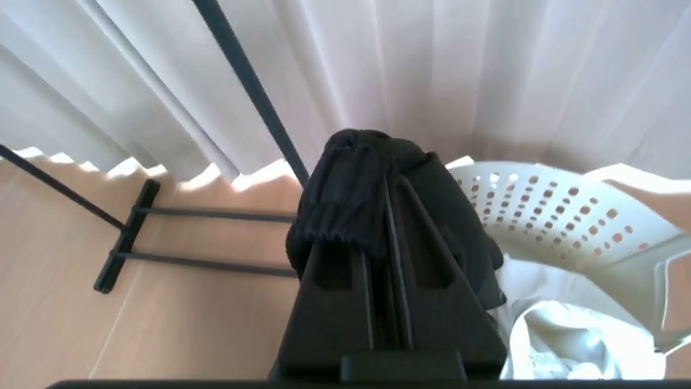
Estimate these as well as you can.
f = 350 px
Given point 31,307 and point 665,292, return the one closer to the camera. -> Point 665,292
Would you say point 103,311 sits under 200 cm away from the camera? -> Yes
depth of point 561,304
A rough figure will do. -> 49 cm
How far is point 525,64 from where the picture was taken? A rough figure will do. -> 64 cm
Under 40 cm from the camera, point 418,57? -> No
